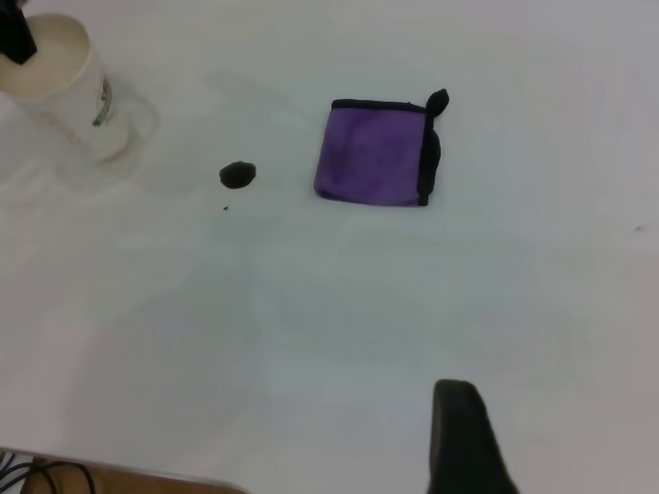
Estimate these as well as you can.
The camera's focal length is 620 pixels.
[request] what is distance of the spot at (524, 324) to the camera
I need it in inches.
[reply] 19.8 in
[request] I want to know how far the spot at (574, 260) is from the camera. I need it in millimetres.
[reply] 530 mm
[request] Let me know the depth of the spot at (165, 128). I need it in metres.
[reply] 0.649 m
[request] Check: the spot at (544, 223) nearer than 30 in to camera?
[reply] yes
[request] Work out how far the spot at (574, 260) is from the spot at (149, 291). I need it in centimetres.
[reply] 36.3 cm
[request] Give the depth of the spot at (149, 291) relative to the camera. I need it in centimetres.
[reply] 54.7 cm
